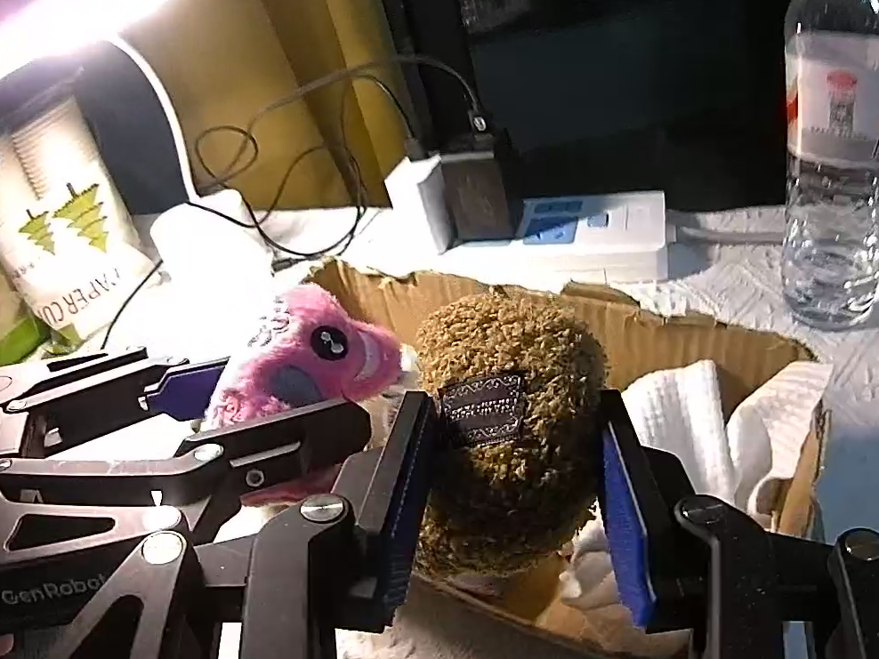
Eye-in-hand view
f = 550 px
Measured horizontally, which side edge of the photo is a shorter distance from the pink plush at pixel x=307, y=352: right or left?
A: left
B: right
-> A: left
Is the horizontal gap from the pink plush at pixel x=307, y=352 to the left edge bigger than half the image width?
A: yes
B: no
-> B: no
